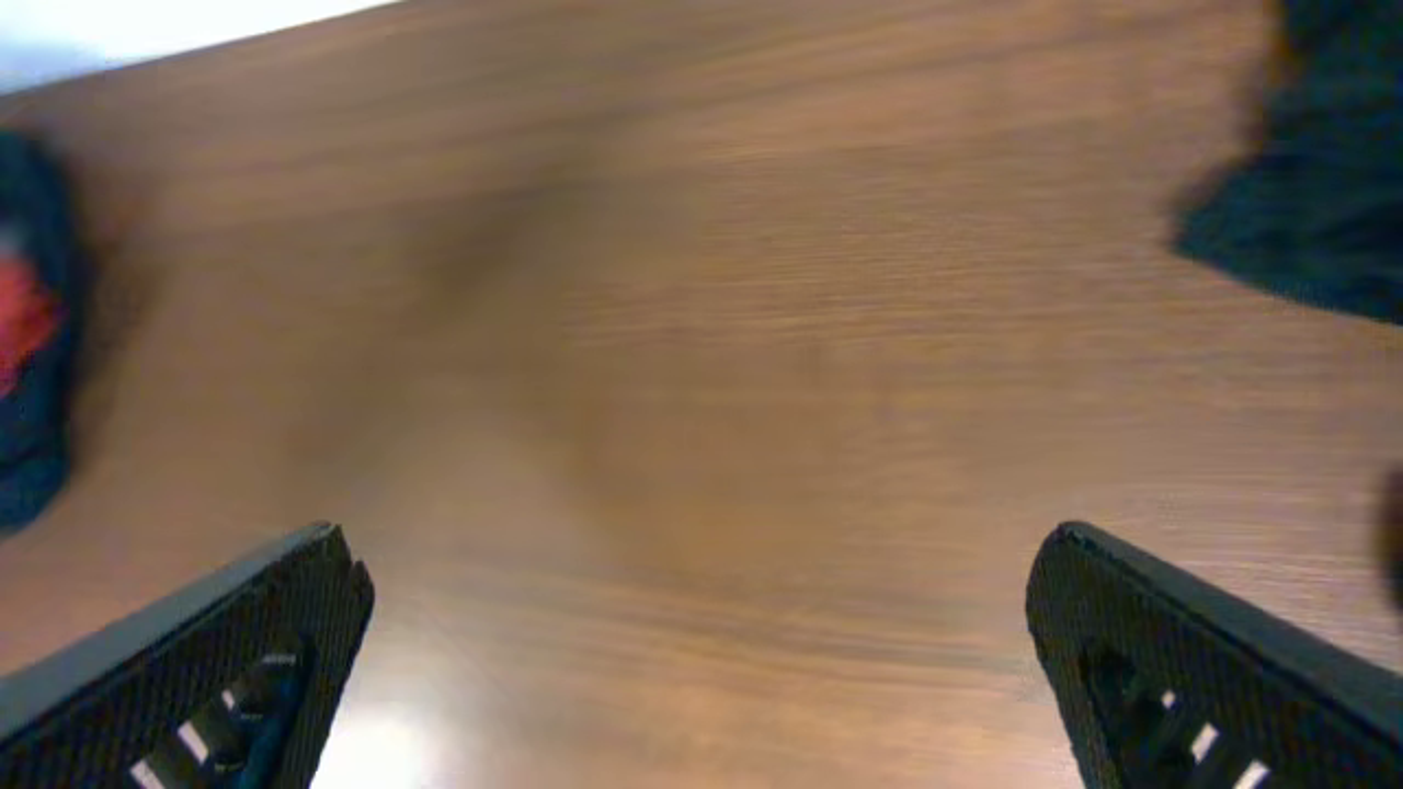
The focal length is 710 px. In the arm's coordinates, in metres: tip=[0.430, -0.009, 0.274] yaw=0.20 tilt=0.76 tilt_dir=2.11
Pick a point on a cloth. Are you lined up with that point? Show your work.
Cloth: at (1298, 222)
Where the gripper would land if it went straight down: (865, 610)
Gap right in the image ~ 0.199 m
Gap up in the image ~ 0.167 m
Image right, in the arm's axes = (cos(yaw), sin(yaw)) = (cos(0.20), sin(0.20)) = (0.980, 0.199)
Image up, in the arm's axes = (-sin(yaw), cos(yaw)) = (-0.199, 0.980)
Move = gap right * image right + gap up * image up = 0.199 * (0.980, 0.199) + 0.167 * (-0.199, 0.980) = (0.162, 0.203) m
Goal = tip + move = (0.430, -0.009) + (0.162, 0.203) = (0.592, 0.194) m
Distance to move = sqrt(0.162**2 + 0.203**2) = 0.260 m
Lined up (within 0.02 m)? 0.260 >= 0.02, so no
